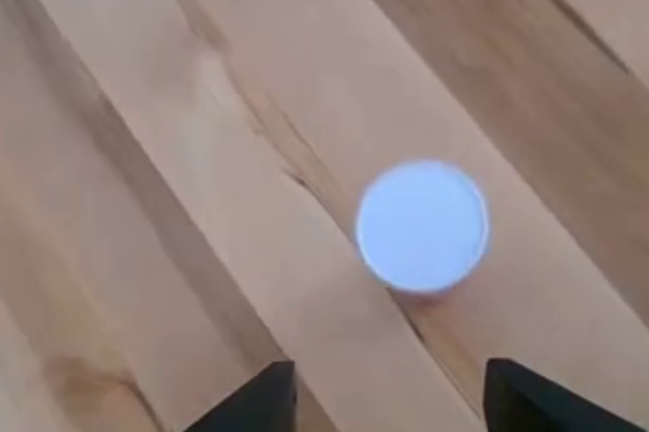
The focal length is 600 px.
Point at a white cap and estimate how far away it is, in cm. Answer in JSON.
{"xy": [425, 212], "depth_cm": 11.8}
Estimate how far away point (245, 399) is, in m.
0.087
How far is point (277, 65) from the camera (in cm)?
19.2
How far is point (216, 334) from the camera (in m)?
0.187
